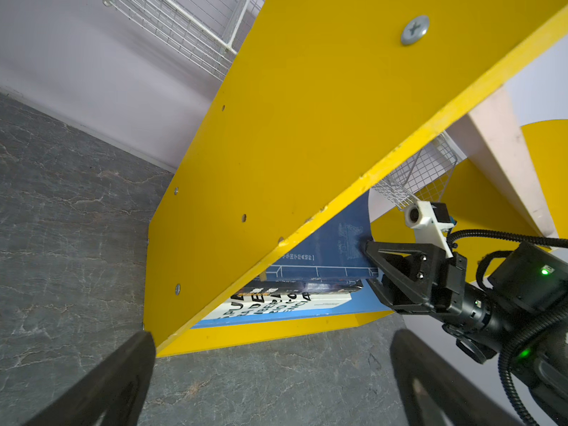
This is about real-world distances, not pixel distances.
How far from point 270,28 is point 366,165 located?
0.165 meters

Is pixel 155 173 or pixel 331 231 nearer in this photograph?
pixel 331 231

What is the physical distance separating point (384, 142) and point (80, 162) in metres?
0.486

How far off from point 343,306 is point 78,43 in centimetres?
58.3

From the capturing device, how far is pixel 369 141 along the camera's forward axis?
0.108 metres

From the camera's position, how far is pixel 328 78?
0.443ft

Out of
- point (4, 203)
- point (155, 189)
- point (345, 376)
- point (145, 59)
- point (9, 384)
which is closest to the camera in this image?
point (9, 384)

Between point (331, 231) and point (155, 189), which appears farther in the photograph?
point (155, 189)

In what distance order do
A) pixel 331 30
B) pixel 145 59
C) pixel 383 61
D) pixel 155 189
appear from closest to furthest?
1. pixel 383 61
2. pixel 331 30
3. pixel 145 59
4. pixel 155 189

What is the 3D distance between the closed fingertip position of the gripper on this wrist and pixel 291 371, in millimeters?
413

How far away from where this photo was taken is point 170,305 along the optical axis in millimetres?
255

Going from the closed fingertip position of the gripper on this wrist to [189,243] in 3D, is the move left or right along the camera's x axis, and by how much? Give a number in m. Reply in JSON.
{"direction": "left", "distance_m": 0.094}

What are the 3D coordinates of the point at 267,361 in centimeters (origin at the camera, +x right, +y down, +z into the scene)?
(-3.0, 24.4, 42.1)

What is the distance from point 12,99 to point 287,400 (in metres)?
0.657

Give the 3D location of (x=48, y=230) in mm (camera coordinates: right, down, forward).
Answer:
(-328, 22, 310)

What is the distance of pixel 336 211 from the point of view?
0.399 feet

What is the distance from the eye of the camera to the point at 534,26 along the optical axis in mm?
72

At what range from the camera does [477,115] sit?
0.097 metres

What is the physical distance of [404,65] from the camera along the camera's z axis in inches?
4.02

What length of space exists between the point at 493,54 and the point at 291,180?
92 millimetres

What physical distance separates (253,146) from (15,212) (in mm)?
358

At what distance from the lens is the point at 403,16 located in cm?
10.8

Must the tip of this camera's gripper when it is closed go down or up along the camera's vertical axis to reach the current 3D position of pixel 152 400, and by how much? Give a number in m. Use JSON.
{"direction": "down", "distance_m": 0.171}

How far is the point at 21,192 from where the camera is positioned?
310mm

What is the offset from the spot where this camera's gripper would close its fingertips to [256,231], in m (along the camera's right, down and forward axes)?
(-0.011, -0.038, 0.065)

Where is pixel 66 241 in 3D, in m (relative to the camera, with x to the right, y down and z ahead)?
(-0.306, 0.038, 0.317)

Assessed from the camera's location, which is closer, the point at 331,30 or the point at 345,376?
the point at 331,30
